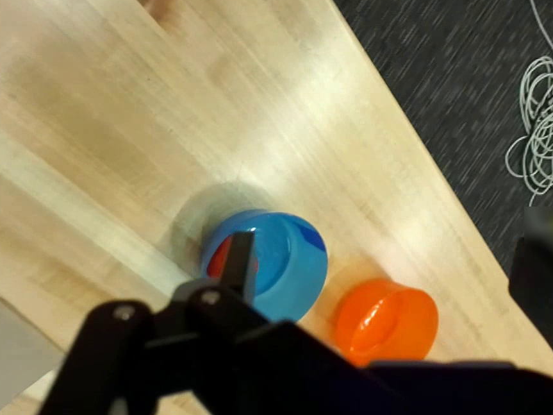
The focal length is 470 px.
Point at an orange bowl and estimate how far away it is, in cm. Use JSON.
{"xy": [388, 312], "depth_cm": 55.0}
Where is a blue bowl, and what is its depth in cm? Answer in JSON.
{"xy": [288, 244], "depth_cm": 46.1}
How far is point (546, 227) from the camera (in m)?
2.50
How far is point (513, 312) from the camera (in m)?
0.68
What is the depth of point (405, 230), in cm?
53.3
